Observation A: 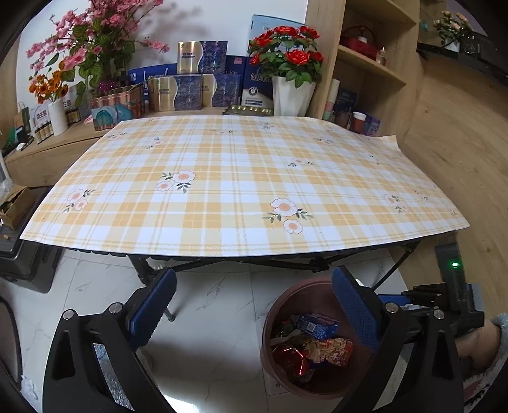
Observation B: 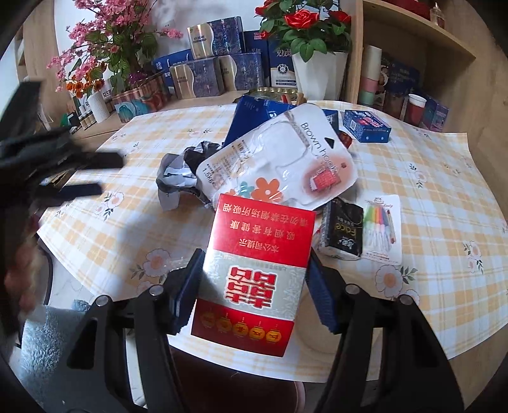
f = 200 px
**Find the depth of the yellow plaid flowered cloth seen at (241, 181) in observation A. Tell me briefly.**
32.1 centimeters, roughly.

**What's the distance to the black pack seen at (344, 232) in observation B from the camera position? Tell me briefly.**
The depth is 18.8 centimeters.

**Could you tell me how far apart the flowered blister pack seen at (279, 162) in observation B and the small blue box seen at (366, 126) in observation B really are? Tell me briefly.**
Straight line: 25.7 centimeters.

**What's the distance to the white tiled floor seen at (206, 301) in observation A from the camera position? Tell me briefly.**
About 63.1 centimeters from the camera.

